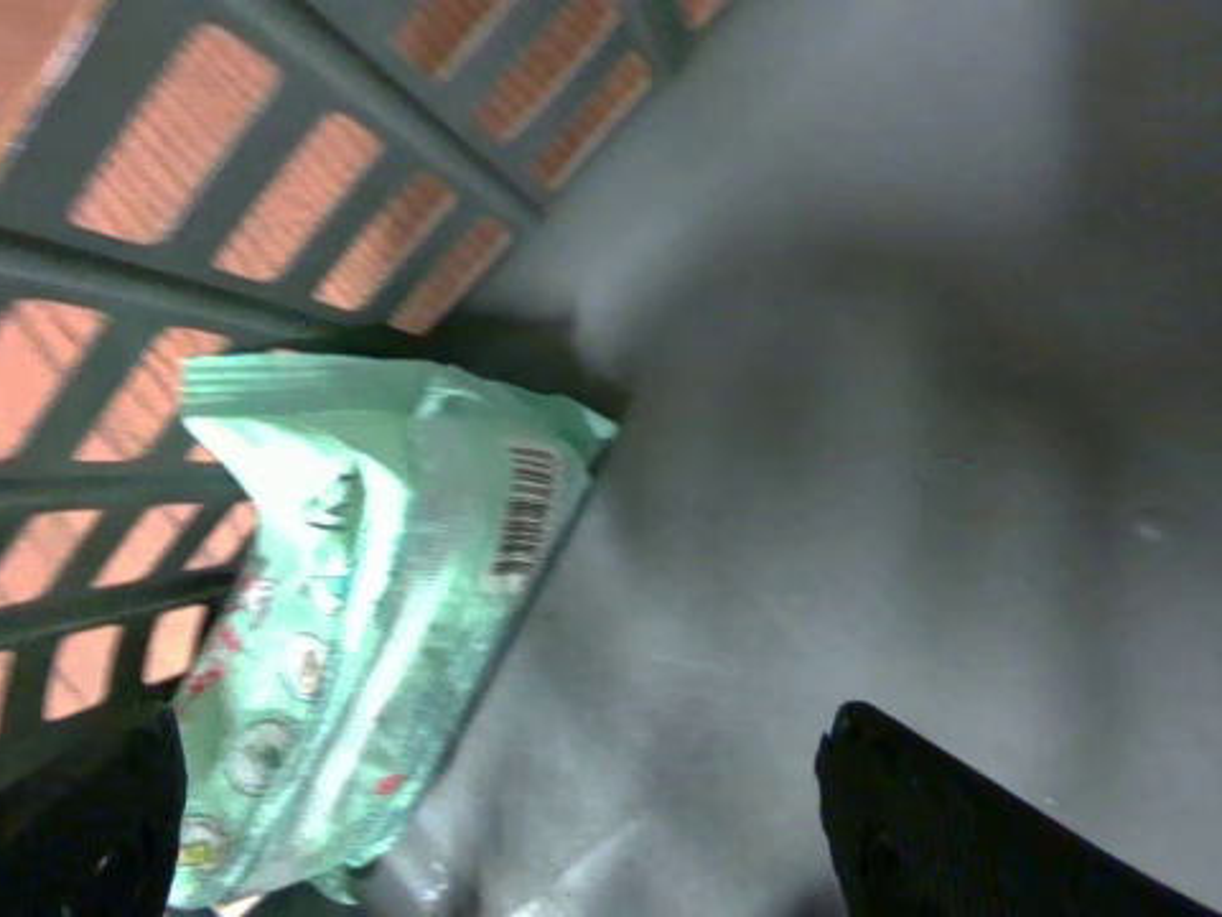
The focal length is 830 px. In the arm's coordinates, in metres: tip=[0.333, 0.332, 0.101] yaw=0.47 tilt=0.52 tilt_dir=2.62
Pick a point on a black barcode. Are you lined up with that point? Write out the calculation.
Black barcode: pixel (535, 467)
Where the gripper would land: (605, 613)
Error right in the picture ≈ -0.009 m
Error up in the picture ≈ 0.031 m
Picture right, in the arm's axes = (cos(yaw), sin(yaw)) = (cos(0.47), sin(0.47)) = (0.892, 0.453)
Picture up, in the arm's axes = (-sin(yaw), cos(yaw)) = (-0.453, 0.892)
Move = error right * picture right + error up * picture up = -0.009 * (0.892, 0.453) + 0.031 * (-0.453, 0.892) = (-0.022, 0.024) m
Goal = tip + move = (0.333, 0.332) + (-0.022, 0.024) = (0.311, 0.356) m
Length of the move = sqrt((-0.022)^2 + 0.024^2) = 0.033 m
Lined up (within 0.02 m)? 0.033 >= 0.02, so no
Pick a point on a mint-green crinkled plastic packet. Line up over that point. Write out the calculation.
Mint-green crinkled plastic packet: pixel (406, 467)
Where the gripper would land: (605, 613)
Error right in the picture ≈ -0.022 m
Error up in the picture ≈ 0.031 m
Picture right, in the arm's axes = (cos(yaw), sin(yaw)) = (cos(0.47), sin(0.47)) = (0.892, 0.453)
Picture up, in the arm's axes = (-sin(yaw), cos(yaw)) = (-0.453, 0.892)
Move = error right * picture right + error up * picture up = -0.022 * (0.892, 0.453) + 0.031 * (-0.453, 0.892) = (-0.034, 0.018) m
Goal = tip + move = (0.333, 0.332) + (-0.034, 0.018) = (0.299, 0.350) m
Length of the move = sqrt((-0.034)^2 + 0.018^2) = 0.038 m
Lined up to begin with (within 0.02 m)? 0.038 >= 0.02, so no
